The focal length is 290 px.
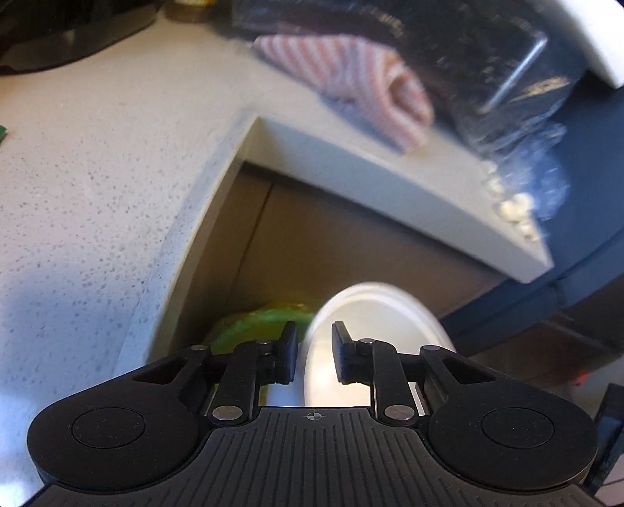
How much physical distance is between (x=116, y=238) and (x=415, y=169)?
0.259 metres

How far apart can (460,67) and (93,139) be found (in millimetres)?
377

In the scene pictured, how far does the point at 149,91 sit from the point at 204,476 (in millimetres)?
258

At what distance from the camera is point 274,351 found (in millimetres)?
101

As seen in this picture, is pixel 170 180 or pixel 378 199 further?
pixel 378 199

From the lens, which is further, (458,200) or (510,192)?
(510,192)

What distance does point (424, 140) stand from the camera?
0.264m

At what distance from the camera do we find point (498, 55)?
23.2 cm

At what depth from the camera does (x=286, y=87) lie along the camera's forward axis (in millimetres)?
263

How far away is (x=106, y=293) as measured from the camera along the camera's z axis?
0.339 feet

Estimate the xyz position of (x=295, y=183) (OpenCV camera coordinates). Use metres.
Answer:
(-0.018, -0.075, 0.295)

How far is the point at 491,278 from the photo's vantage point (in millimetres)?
381

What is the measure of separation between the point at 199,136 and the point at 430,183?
0.216 meters

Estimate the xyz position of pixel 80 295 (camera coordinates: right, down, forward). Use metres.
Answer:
(-0.102, 0.017, 0.097)

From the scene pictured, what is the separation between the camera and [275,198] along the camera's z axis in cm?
31.5

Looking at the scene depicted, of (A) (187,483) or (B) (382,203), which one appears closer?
(A) (187,483)

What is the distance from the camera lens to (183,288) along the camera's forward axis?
140mm

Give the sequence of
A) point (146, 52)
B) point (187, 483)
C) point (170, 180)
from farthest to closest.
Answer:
point (146, 52) > point (170, 180) > point (187, 483)

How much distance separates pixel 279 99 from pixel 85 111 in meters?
0.174

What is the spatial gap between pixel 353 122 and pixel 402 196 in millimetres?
89

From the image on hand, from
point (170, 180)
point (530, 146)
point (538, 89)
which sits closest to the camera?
point (170, 180)

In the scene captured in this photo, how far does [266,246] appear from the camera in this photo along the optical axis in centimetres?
38.7

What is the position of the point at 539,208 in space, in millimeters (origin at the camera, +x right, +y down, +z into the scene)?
(357, -76, 355)
